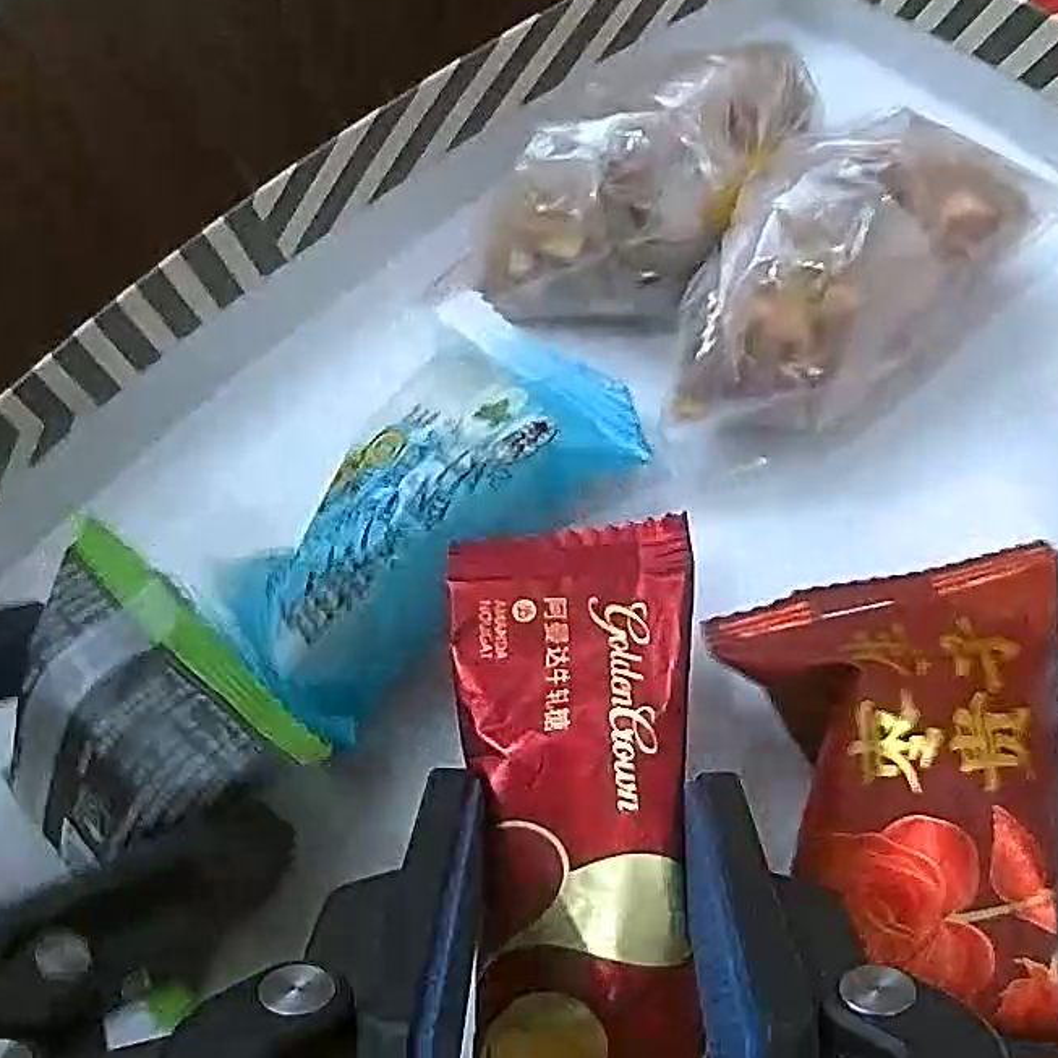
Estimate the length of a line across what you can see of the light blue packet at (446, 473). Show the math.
Actual size ≈ 7.0 cm
Edges: (251, 660), (569, 357)
Apparent size = √((569 − 251)² + (660 − 357)²) = 439 px
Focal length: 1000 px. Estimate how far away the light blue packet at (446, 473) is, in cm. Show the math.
Distance = focal length × actual size / apparent size = 1000 × 7.0 / 439 = 15.9 cm
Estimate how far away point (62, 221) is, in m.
0.319
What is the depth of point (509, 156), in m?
0.208
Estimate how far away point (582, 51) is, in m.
0.199
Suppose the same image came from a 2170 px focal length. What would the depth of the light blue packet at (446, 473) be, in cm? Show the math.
Distance = focal length × actual size / apparent size = 2170 × 7.0 / 439 = 34.6 cm
